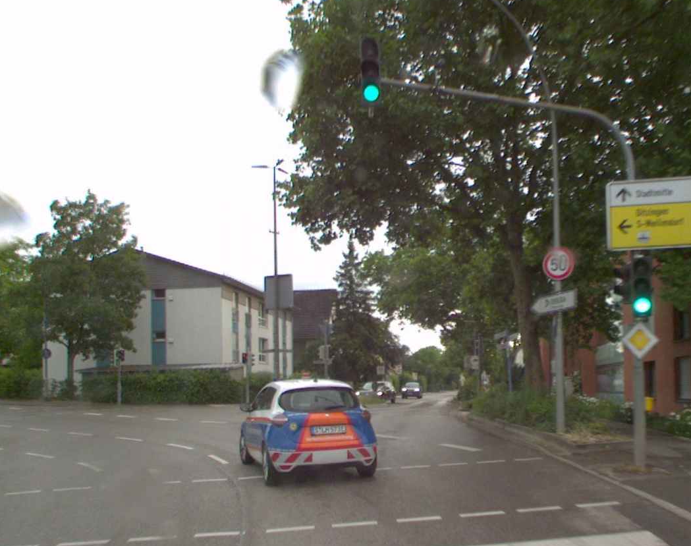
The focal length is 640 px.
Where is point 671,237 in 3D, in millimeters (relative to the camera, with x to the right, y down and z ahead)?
(4777, -516, 9089)

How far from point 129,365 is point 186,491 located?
36.0 meters

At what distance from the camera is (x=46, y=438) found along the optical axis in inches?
732

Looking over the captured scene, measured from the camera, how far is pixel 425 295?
4191 centimetres

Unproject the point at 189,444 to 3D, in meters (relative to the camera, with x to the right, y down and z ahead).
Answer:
(-3.70, 4.07, 15.33)

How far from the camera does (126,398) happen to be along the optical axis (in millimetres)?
37420

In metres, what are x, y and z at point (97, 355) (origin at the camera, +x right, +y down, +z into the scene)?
(-14.16, 4.88, 38.36)

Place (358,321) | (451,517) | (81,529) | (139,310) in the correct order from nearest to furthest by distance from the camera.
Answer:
(451,517) < (81,529) < (139,310) < (358,321)

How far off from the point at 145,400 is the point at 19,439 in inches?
754

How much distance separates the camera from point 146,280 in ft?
141

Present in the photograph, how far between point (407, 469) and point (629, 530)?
4593 millimetres

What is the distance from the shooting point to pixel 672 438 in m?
12.6

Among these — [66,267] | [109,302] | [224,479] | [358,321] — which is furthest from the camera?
[358,321]

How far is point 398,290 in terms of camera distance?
156 ft

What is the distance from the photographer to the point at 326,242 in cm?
1681

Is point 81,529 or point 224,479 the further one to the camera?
point 224,479

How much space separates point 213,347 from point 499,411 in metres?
30.2

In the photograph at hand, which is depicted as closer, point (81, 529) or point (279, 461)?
point (81, 529)

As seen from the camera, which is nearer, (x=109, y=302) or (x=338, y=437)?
(x=338, y=437)

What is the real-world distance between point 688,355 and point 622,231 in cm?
1408

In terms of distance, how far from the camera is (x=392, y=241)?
20.6 meters

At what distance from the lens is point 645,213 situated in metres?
9.28

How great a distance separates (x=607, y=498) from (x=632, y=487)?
0.82m
